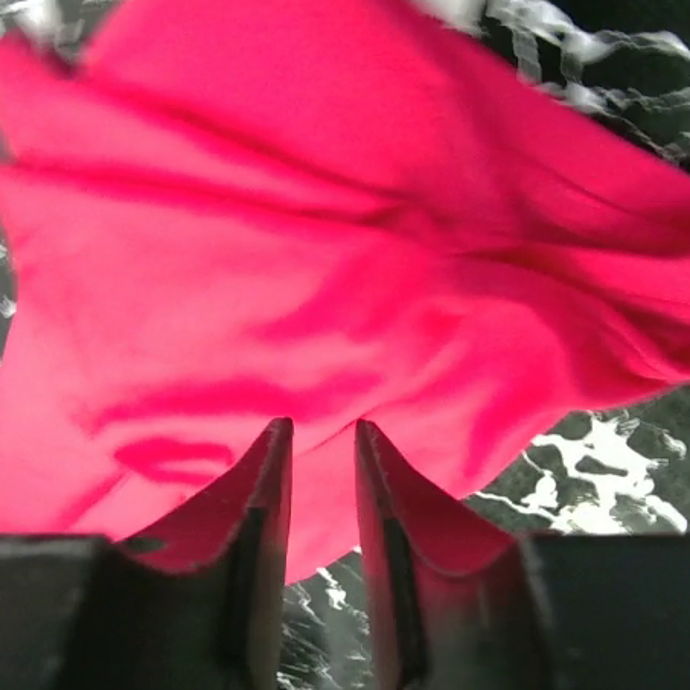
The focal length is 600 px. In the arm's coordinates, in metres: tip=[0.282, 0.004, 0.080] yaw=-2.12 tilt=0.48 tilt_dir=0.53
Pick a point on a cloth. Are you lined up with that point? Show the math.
Cloth: pixel (284, 200)
Going straight down, the gripper lands at: (400, 314)
Gap right in the image ~ -0.040 m
Gap up in the image ~ 0.032 m
Image right, in the arm's axes = (cos(yaw), sin(yaw)) = (cos(-2.12), sin(-2.12)) = (-0.522, -0.853)
Image up, in the arm's axes = (-sin(yaw), cos(yaw)) = (0.853, -0.522)
Move = gap right * image right + gap up * image up = -0.040 * (-0.522, -0.853) + 0.032 * (0.853, -0.522) = (0.048, 0.017) m
Goal = tip + move = (0.282, 0.004) + (0.048, 0.017) = (0.330, 0.021) m
Distance to move = sqrt(0.048**2 + 0.017**2) = 0.051 m
Lined up (within 0.02 m)? 0.051 >= 0.02, so no
